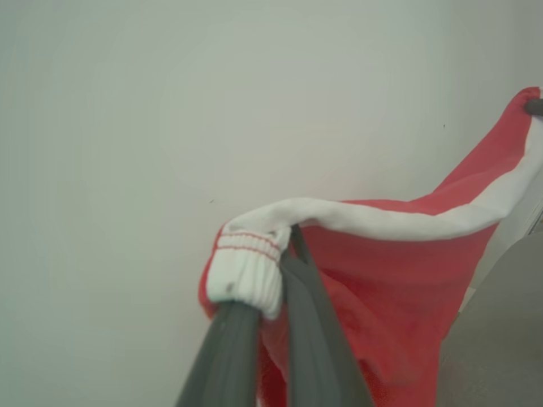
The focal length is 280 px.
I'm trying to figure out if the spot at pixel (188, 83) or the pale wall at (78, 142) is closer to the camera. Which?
The pale wall at (78, 142).
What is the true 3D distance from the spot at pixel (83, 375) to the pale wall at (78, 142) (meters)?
About 0.170 m.
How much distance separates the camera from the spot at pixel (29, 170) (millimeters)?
About 167 mm.
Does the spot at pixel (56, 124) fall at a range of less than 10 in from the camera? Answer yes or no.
Yes.
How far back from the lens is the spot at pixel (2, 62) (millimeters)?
About 156 mm.
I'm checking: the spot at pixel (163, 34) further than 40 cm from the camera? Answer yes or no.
No.
